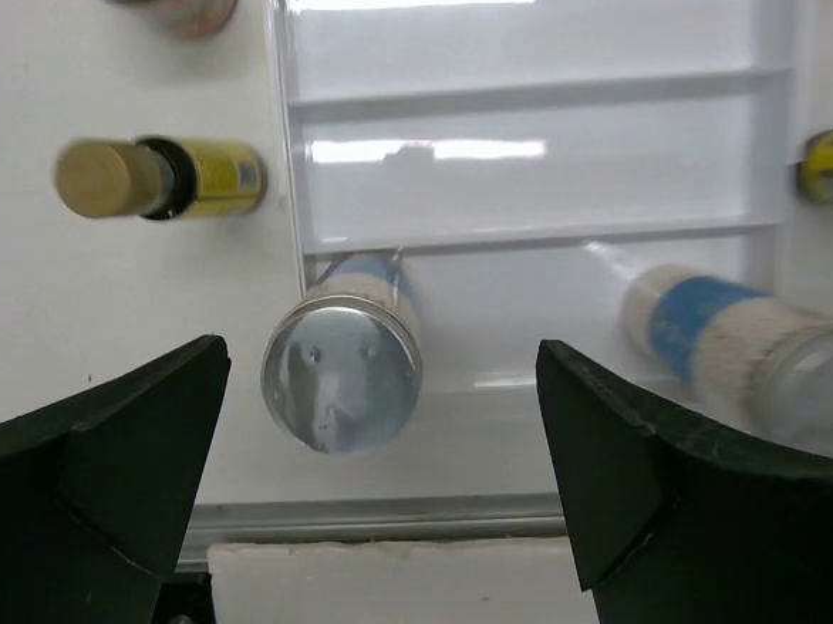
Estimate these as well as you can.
**Determine if the end effector, advanced 30 cm along its pointing direction, would still be short of the white stepped tray near (496, 105).**
Nope

**Please estimate the fingertips' distance from the round-lidded jar near (341, 375).**
5 cm

**Compute the lateral displacement of the white stepped tray near (496, 105) from the center of the fingertips.**
6 cm right

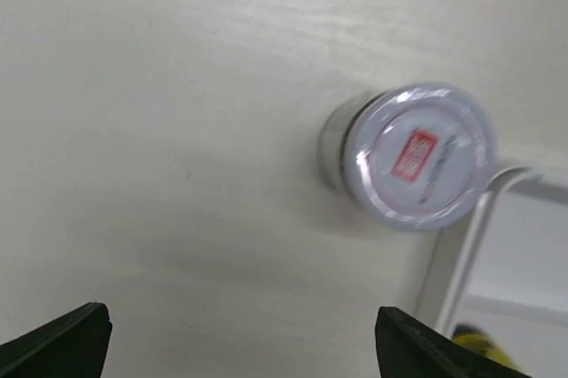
**Determine if the end effector, advanced 5 cm along its pointing direction, would still be short of the white tray near (552, 264).**
Yep

**Please estimate the fingertips' distance from the round-lidded jar near (409, 152).**
10 cm

**Compute the lateral displacement of the white tray near (552, 264) from the center of the fingertips.**
19 cm right

